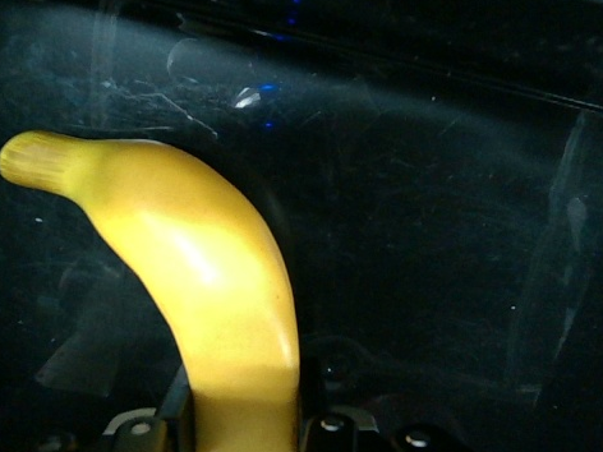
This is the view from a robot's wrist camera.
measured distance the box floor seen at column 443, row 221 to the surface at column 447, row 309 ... 3.4cm
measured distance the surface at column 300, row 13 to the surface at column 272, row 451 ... 12.2cm
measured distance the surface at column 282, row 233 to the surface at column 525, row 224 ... 8.3cm
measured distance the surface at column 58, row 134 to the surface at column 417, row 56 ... 11.0cm
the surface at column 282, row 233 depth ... 16.9cm
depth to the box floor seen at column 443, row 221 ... 17.1cm
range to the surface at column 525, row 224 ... 17.2cm
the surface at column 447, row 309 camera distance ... 18.2cm
